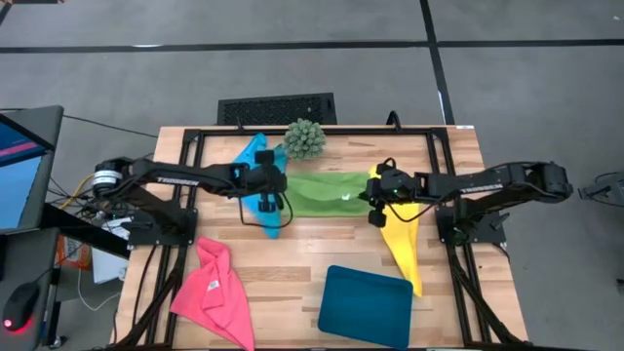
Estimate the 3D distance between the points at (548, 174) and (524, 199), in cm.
8.8
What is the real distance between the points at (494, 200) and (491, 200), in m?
0.009
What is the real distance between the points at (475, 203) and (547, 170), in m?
0.21
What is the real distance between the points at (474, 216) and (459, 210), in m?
0.04
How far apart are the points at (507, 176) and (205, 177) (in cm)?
69.6
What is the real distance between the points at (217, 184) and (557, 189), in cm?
75.9
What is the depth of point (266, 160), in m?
0.90
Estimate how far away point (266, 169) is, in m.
0.79
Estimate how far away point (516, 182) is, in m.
0.68
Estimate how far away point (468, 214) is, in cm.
87.9
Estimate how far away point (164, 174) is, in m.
0.69
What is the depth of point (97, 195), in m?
0.67
